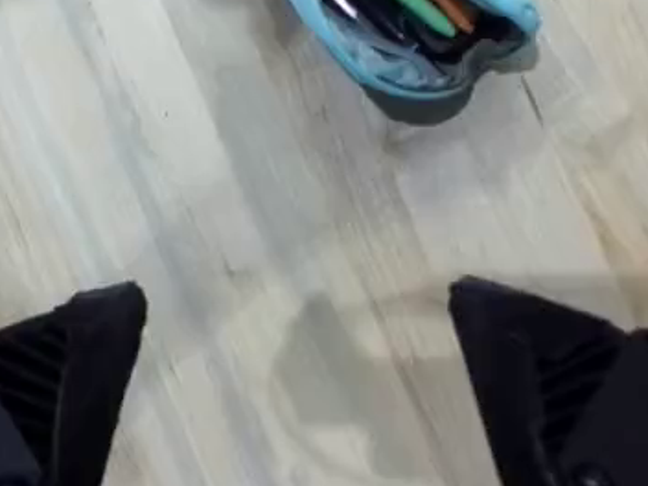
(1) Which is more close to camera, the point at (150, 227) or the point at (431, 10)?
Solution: the point at (431, 10)
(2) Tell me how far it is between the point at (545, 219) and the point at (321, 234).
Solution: 0.132 m
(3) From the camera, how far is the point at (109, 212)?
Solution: 0.445 m
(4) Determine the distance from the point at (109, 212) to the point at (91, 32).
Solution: 0.122 m
